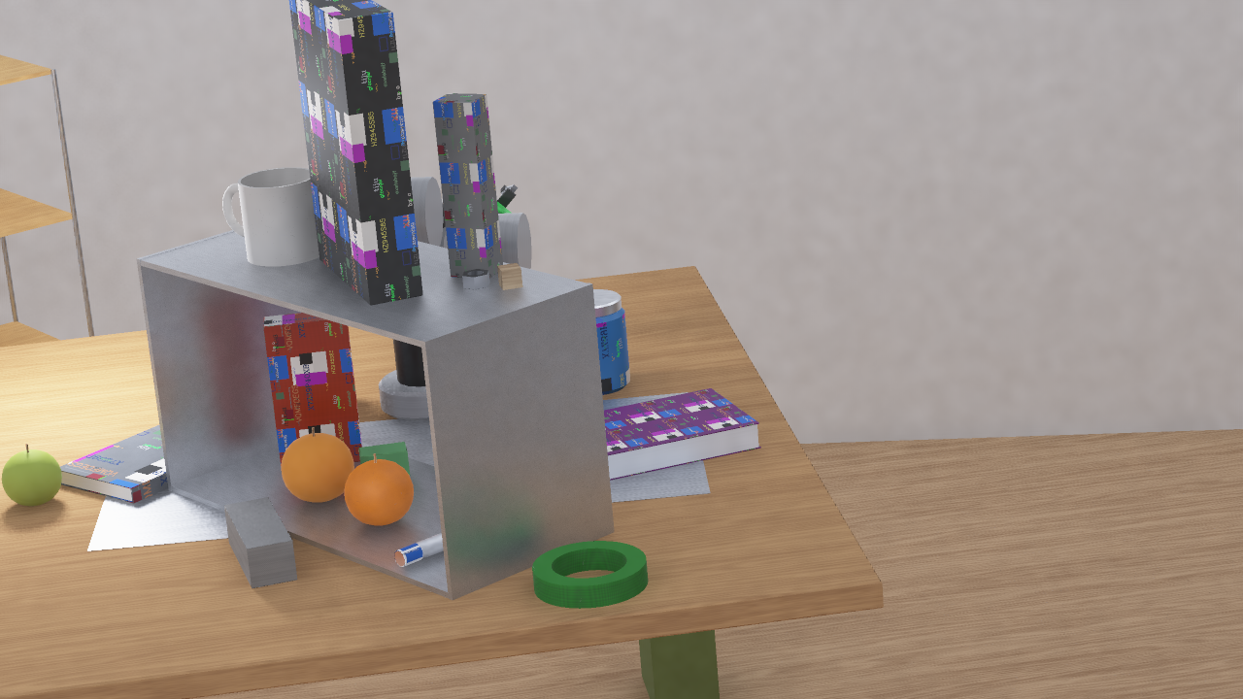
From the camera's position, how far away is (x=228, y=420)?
3.246 meters

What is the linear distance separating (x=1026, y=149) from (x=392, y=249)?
9.642ft

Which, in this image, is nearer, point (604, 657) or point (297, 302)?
point (297, 302)

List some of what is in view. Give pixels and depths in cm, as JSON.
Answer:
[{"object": "book", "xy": [676, 432], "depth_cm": 317.5}, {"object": "nut", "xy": [476, 279], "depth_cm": 291.5}]

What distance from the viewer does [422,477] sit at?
317.2cm

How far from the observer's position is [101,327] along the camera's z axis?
5.979 m

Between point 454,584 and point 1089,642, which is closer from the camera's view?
point 454,584

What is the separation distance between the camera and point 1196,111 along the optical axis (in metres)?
5.560

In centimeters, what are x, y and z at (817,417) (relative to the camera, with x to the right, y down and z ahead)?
(40.2, 14.1, 585.8)

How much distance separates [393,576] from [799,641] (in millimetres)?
2127

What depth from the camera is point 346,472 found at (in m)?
3.101

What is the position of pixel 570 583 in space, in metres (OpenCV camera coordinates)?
(-0.050, 0.231, 2.810)

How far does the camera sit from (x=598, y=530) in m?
2.974

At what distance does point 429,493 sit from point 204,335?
32.1 centimetres

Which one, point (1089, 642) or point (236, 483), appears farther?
point (1089, 642)

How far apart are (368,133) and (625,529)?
503 mm

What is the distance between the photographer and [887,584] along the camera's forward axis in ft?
16.929

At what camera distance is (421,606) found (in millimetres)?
2847
